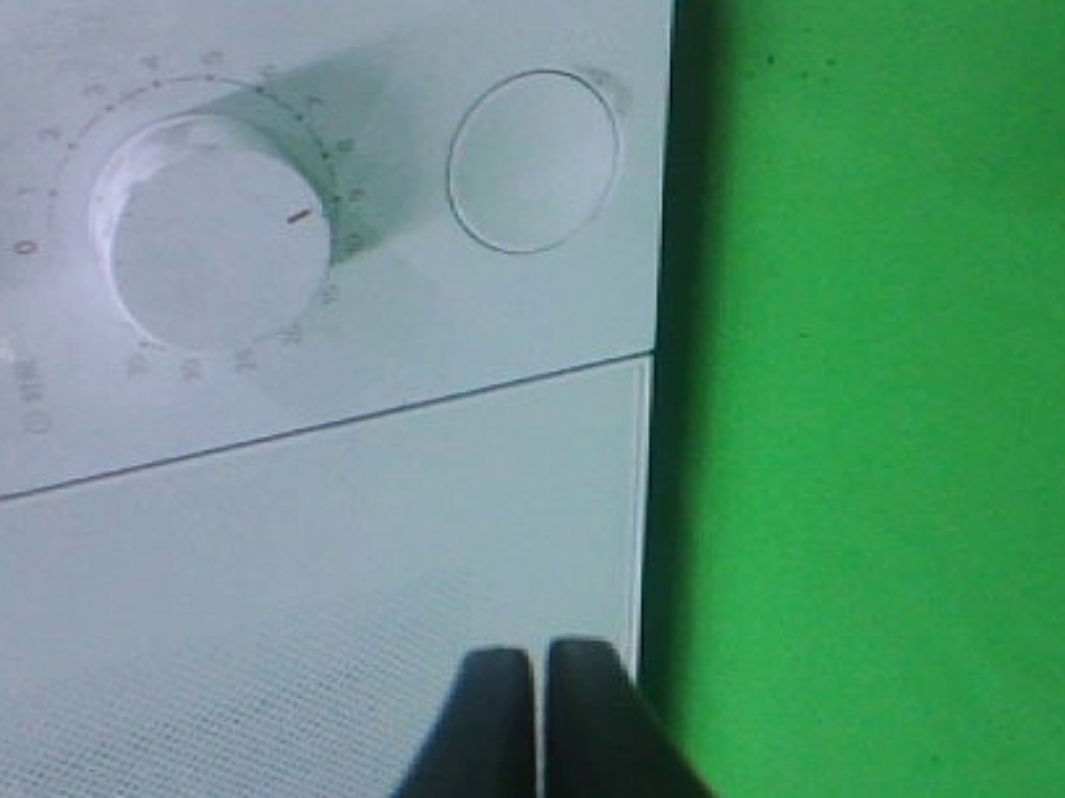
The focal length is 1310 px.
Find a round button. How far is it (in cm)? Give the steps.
Position in the image: (535, 158)
Opposite edges: (467, 228), (598, 97)
Size in pixels = sqrt((598 - 467)^2 + (228 - 97)^2) = 185 px
Physical size ≈ 3.4 cm
Depth = focal length * physical size / size in pixels = 1310 * 3.4 / 185 = 24.1 cm
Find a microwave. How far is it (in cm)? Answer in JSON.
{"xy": [168, 192], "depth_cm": 20.3}
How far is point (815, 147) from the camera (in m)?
0.237
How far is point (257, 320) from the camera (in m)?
0.218
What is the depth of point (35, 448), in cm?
23.4
